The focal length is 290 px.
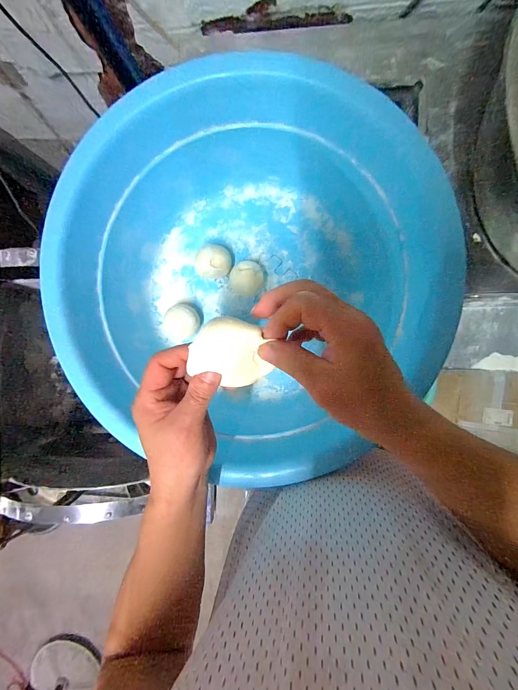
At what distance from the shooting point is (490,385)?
141.3 cm

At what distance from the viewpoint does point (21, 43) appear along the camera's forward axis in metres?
0.571

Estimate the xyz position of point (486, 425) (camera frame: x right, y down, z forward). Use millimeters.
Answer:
(1153, 408, 1446)

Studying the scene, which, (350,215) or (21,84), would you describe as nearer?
(350,215)

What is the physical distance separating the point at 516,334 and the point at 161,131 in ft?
4.667

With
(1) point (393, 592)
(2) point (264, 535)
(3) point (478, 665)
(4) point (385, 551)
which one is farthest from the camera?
(2) point (264, 535)

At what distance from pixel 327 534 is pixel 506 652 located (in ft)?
0.426

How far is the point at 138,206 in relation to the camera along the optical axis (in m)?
0.433

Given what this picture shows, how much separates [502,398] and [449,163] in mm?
1433

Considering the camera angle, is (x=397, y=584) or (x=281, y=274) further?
(x=281, y=274)

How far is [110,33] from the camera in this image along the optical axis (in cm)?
55.6

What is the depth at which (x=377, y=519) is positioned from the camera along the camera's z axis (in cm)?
27.1

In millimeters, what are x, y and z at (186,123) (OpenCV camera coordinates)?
(-95, -294, 377)

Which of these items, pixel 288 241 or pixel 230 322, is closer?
pixel 230 322

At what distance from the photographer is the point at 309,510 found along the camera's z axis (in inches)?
11.95

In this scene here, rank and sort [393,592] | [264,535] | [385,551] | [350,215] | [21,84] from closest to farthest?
1. [393,592]
2. [385,551]
3. [264,535]
4. [350,215]
5. [21,84]

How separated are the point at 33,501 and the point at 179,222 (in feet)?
4.525

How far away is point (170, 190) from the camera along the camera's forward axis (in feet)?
1.485

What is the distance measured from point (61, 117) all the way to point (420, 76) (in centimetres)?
85.1

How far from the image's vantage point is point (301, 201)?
1.602 feet

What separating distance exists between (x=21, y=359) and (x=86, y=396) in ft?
1.394

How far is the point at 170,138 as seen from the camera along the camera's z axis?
1.264 feet

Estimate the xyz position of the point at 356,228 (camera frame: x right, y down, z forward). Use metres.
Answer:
(0.153, -0.182, 0.445)
